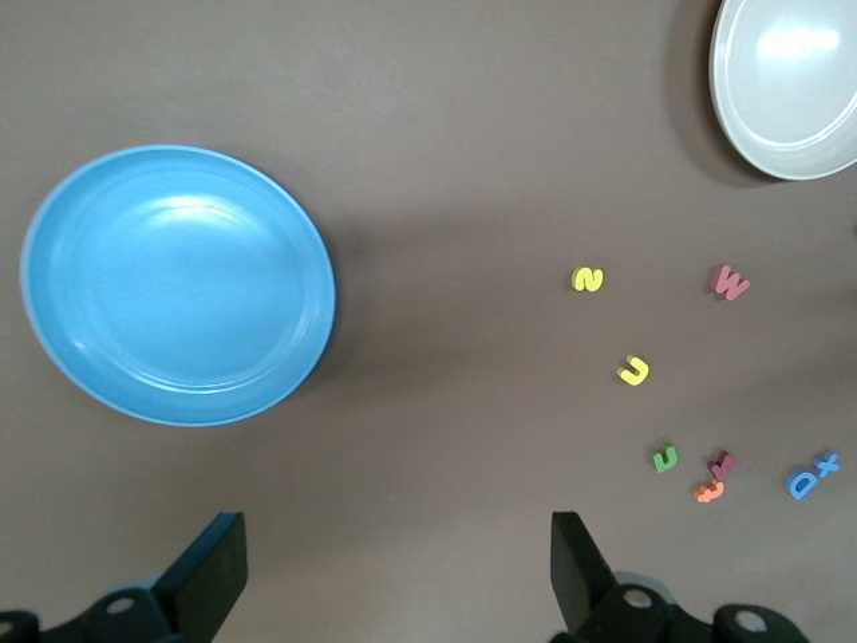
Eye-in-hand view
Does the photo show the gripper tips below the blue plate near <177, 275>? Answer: yes
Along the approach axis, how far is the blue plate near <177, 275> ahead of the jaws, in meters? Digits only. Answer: 0.207
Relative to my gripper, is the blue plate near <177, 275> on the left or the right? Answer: left
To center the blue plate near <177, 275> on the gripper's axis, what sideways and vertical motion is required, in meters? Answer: 0.170 left and 0.081 up
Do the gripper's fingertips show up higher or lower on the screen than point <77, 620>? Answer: higher
